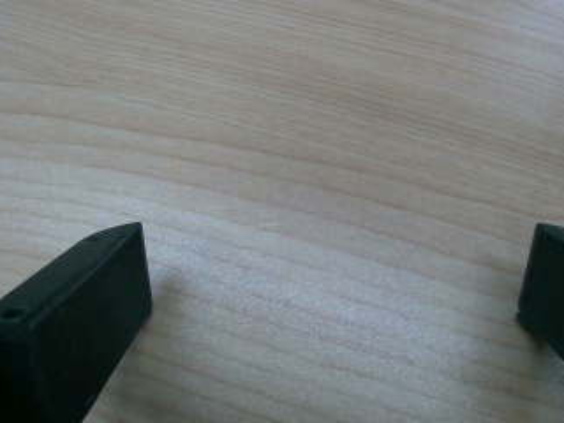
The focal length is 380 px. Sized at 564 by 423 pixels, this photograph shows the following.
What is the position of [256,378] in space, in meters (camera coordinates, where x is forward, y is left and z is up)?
(0.092, 0.006, -0.040)

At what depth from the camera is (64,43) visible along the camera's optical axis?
14.4 centimetres

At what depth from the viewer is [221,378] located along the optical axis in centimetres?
9.2

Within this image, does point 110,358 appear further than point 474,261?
No

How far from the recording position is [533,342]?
0.093m

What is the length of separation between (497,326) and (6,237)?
135mm

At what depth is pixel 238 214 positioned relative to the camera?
0.110m

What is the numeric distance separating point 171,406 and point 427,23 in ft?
0.494

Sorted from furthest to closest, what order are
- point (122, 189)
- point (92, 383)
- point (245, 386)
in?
1. point (122, 189)
2. point (245, 386)
3. point (92, 383)

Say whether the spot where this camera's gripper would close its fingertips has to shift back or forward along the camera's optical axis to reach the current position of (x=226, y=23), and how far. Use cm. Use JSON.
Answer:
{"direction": "forward", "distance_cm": 3.3}

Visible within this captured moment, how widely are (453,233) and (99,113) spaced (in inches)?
4.61

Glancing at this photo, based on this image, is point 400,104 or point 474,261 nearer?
point 474,261

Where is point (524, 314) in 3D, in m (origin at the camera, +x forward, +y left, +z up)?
(0.093, -0.061, -0.026)

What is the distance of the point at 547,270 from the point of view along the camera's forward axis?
75mm

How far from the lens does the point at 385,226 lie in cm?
10.7

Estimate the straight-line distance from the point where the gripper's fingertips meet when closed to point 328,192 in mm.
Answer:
12

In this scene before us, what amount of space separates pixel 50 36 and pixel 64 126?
0.148ft

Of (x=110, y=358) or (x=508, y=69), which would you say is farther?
(x=508, y=69)

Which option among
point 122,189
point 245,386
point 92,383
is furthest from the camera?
point 122,189

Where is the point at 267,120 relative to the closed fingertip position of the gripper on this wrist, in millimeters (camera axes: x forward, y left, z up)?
(12, 19, 36)

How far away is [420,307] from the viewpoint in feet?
0.320

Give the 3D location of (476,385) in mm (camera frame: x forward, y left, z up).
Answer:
(90, -47, -42)

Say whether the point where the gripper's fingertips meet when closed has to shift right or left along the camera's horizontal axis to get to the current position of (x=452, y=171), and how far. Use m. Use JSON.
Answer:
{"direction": "right", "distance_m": 0.037}

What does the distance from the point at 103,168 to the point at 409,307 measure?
3.84 inches

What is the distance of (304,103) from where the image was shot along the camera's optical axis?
0.127 m

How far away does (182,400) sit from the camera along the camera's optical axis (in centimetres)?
9.0

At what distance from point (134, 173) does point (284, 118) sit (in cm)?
4.9
